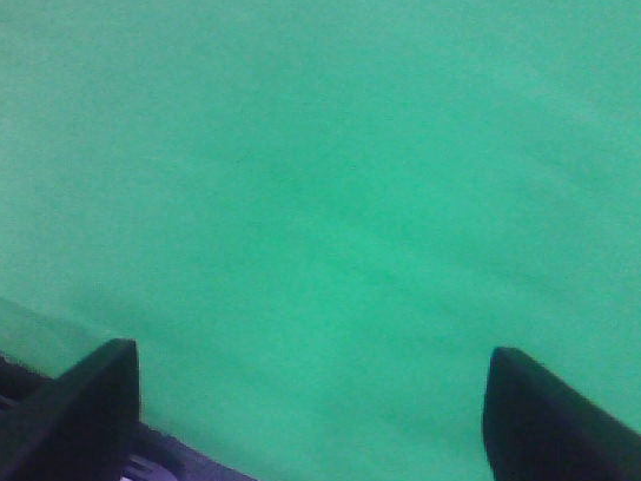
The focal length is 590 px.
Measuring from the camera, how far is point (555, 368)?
1.229 ft

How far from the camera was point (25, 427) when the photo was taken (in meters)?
0.082

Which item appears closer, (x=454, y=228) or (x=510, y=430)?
(x=510, y=430)

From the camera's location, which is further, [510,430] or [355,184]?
[355,184]

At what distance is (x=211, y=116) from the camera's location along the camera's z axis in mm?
382

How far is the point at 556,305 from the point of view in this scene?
382mm

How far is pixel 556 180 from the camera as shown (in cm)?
39.7

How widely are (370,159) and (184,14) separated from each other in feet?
0.515

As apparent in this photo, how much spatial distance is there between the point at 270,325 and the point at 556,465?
0.910 feet

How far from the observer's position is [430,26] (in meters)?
0.408

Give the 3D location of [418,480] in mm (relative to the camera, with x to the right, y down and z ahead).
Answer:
(59, 143, 356)

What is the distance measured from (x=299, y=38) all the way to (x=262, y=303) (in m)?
0.180

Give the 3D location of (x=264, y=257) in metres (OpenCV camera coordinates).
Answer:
(-0.035, 0.011, 0.370)

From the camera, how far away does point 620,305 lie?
0.386m

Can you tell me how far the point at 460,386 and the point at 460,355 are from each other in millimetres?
18

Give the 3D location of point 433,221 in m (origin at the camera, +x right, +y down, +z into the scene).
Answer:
(0.073, -0.013, 0.384)

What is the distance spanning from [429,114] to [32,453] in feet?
1.173

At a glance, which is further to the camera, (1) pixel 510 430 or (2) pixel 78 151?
(2) pixel 78 151

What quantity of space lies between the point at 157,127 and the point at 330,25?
0.446ft

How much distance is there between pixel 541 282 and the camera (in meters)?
0.384

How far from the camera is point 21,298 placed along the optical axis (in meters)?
0.356
